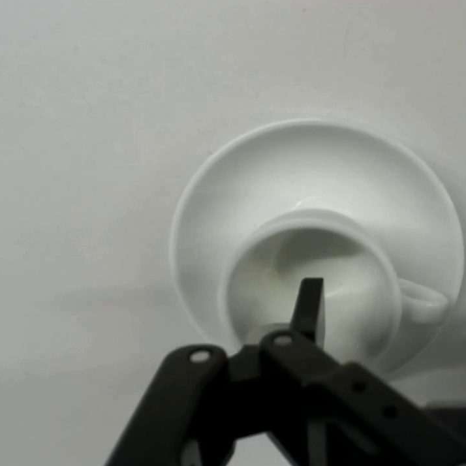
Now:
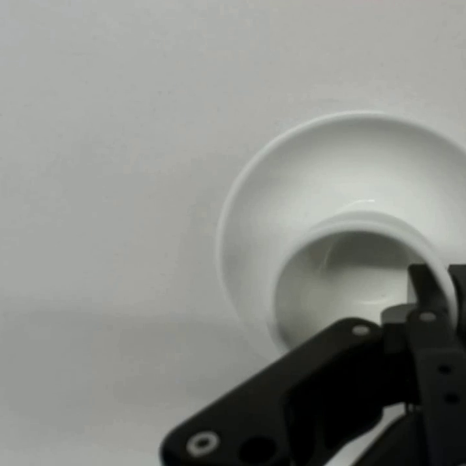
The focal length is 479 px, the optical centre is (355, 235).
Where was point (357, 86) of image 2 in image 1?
[277, 97]
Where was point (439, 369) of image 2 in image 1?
on the gripper
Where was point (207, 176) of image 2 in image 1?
[151, 208]
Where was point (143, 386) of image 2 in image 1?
hidden
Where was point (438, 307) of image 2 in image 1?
on the gripper
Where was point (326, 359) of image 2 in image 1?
on the gripper
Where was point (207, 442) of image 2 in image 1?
on the gripper
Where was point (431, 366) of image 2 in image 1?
on the gripper
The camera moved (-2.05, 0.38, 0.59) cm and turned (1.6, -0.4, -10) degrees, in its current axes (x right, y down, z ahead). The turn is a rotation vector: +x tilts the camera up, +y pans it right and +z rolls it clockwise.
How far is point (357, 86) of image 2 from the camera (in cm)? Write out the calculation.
In image 1: (277, 97)
Lens distortion: small
Corrected for the turn = (277, 97) rotated by (-1.6, 0.4, 10) degrees = (305, 100)
Disparity in x = 305 - 357 = -52 px
Pixels from centre = 305 - 355 = -50 px
Depth = (focal length * move right - pixels from centre * move ahead) / disparity = (479 * (-2.05) - (-50) * 0.59) / (-52) = (-981.95 - (-29.5)) / (-52) = -952.45 / (-52) = 18.3 cm
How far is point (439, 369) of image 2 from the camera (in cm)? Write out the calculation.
In image 1: it moves with the camera, so can't triangulate
Depth ~ 9.8 cm
